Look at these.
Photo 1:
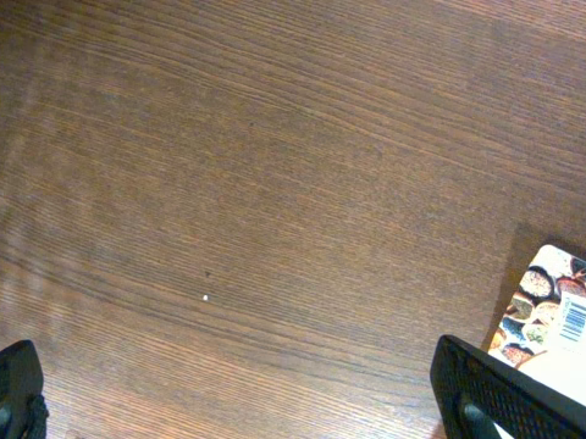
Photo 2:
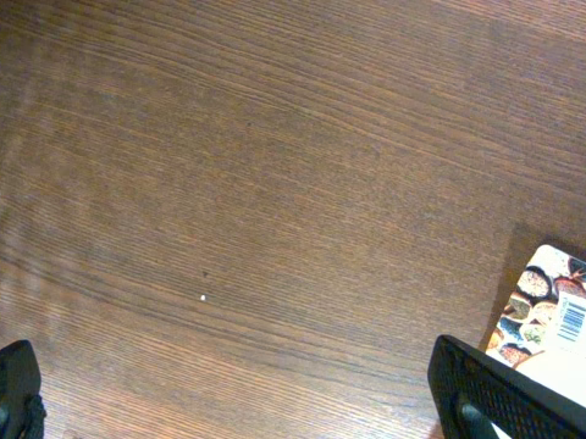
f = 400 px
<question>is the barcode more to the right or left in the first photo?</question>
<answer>Right</answer>
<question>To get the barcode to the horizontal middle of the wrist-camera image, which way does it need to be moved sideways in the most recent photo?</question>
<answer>Left</answer>
